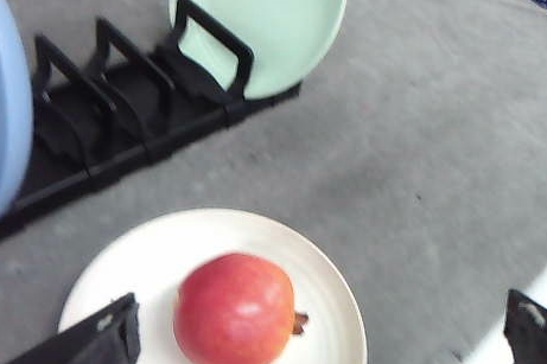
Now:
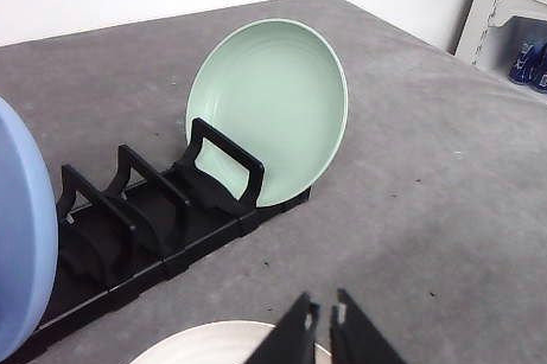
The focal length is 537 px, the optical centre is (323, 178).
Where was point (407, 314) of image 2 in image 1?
[393, 215]
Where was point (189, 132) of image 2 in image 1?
[173, 12]
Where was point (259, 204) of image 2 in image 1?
[247, 96]
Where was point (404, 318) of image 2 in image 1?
[390, 218]
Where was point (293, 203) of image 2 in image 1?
[283, 97]
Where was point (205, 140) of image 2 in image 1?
[191, 20]
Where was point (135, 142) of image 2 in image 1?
[115, 18]
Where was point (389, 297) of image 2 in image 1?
[377, 197]
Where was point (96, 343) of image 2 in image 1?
[76, 224]
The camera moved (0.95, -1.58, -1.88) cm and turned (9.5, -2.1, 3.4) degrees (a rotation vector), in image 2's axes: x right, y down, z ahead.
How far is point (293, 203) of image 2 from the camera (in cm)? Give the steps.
Match in image 1: (283, 97)
Lens distortion: small
Corrected for the turn = (283, 97) rotated by (-9.5, 2.1, -3.4) degrees = (301, 189)
Shift in y = 189 - 203 = -14 px
Pixels from centre = 189 - 178 = 11 px
Depth = (focal length × move down - pixels from centre × move ahead) / shift = (537 × (-1.58) - 11 × (-1.88)) / (-14) = (-848.46 - (-20.68)) / (-14) = -827.78 / (-14) = 59.1 cm
